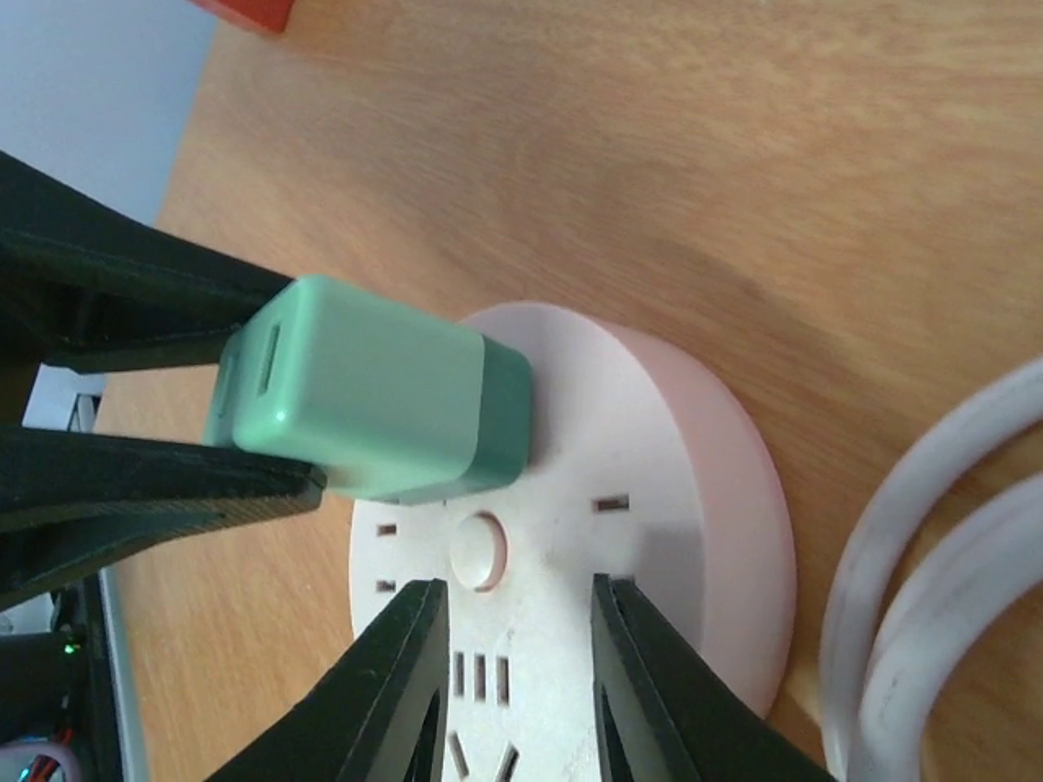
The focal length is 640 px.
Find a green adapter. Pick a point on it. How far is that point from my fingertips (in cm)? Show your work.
Where the fingertips would meet: at (521, 613), depth ≈ 9.5 cm
Green adapter: at (343, 378), depth ≈ 9.2 cm
Ahead = object depth − fingertip depth = 9.2 − 9.5 = -0.3 cm
Right of the fingertips ≈ -2.5 cm
Down from the fingertips ≈ -3.5 cm
Total distance = √(ahead² + right² + down²) = √((-0.3)² + (-2.5)² + (-3.5)²) = 4.3 cm
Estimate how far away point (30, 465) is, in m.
0.087
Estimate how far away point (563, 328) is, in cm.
11.7
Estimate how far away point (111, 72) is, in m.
0.519
